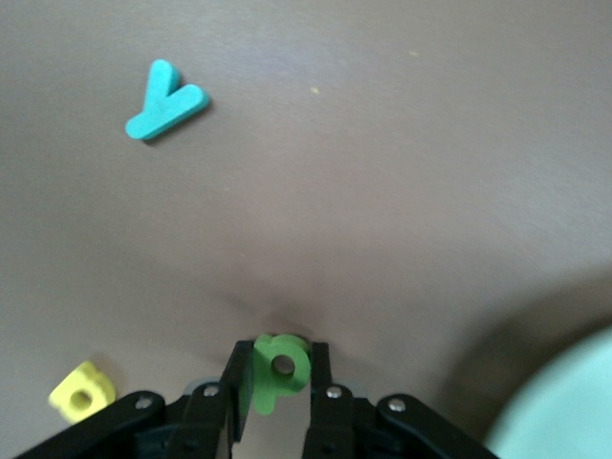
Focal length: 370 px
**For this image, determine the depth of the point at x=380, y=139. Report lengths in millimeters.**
148

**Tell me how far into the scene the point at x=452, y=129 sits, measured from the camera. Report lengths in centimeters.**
14.5

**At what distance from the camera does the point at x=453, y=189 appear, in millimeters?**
149

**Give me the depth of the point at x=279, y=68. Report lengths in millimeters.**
146

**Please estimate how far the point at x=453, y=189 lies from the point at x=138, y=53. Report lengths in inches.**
5.5

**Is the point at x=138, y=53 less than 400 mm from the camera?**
yes

